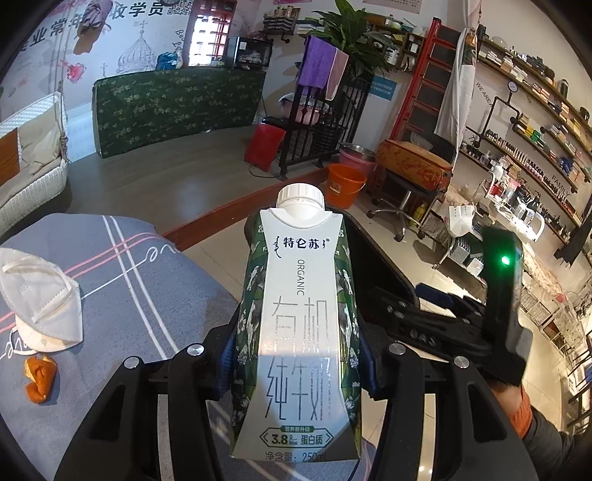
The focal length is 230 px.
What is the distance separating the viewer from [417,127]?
1458 mm

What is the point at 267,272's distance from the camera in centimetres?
9.2

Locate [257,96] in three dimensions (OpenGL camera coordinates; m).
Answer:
(-0.473, 1.822, -2.256)

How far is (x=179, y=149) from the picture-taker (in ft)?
5.251

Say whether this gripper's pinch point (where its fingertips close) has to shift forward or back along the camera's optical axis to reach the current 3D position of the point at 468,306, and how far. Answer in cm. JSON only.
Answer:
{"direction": "forward", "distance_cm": 4.8}

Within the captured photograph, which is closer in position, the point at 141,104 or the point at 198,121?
the point at 141,104

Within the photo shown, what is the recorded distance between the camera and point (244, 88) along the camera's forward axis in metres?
2.059

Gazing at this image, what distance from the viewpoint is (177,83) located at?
1445mm

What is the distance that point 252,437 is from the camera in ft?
0.188

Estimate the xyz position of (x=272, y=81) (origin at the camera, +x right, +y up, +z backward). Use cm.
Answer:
(-29.7, 199.2, -215.6)

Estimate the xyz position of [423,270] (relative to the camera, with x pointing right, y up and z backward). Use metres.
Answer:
(0.842, -0.147, -1.340)

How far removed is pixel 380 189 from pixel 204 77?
79.94 inches

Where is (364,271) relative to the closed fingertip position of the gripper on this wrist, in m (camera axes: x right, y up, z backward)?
(0.125, -0.007, -0.275)

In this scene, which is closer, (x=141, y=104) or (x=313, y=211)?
(x=313, y=211)

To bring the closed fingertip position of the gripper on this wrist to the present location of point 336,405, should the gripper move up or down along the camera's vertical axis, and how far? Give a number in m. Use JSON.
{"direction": "down", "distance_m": 0.020}

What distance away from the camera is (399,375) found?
62mm

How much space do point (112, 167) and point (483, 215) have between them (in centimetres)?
286.0

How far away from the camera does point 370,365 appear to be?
7.3 centimetres

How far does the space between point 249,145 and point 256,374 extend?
172.4 cm

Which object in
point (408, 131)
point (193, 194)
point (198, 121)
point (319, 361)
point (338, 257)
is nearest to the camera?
point (319, 361)

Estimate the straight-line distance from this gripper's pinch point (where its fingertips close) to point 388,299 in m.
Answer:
0.105

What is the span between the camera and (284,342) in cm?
7.6

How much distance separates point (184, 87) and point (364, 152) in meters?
1.791

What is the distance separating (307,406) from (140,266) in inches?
8.71

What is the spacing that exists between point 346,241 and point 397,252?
4.790 ft

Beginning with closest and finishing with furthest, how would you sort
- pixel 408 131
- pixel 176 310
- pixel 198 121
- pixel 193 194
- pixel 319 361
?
1. pixel 319 361
2. pixel 176 310
3. pixel 193 194
4. pixel 408 131
5. pixel 198 121

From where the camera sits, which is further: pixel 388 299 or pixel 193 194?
pixel 193 194
